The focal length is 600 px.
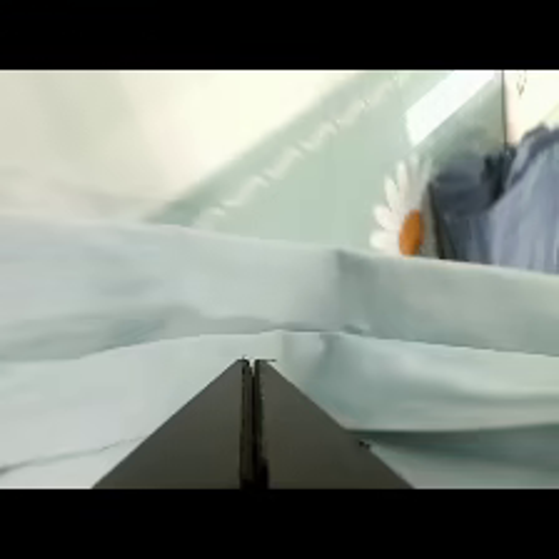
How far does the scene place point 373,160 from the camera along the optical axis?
1.364 ft

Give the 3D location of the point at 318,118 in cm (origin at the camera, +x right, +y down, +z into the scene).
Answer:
(3.5, -10.3, 36.0)

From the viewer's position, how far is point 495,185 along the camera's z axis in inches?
21.46

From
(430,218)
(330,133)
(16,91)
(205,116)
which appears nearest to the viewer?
(16,91)

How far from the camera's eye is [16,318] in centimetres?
24.5

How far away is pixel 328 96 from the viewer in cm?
36.2

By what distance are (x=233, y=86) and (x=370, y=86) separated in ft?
0.419

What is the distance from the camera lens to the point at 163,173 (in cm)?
28.4

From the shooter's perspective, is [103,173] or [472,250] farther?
[472,250]

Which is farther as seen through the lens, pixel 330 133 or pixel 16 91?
pixel 330 133

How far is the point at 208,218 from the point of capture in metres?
0.312

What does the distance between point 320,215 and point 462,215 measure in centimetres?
18.7

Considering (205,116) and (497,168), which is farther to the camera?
(497,168)

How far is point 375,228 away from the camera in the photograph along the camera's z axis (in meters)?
0.439

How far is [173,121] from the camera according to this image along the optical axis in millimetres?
280

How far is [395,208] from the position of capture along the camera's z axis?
1.491ft

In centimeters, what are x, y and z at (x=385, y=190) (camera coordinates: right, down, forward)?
(9.1, -7.2, 43.7)

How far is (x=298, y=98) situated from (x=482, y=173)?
0.261 m

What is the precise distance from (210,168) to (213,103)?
3.2 cm

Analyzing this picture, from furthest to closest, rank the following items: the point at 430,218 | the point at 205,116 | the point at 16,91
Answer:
the point at 430,218
the point at 205,116
the point at 16,91

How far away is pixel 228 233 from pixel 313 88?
0.102 m

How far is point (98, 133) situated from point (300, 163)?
0.140 metres

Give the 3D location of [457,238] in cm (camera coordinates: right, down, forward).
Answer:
(17.0, -4.4, 51.8)
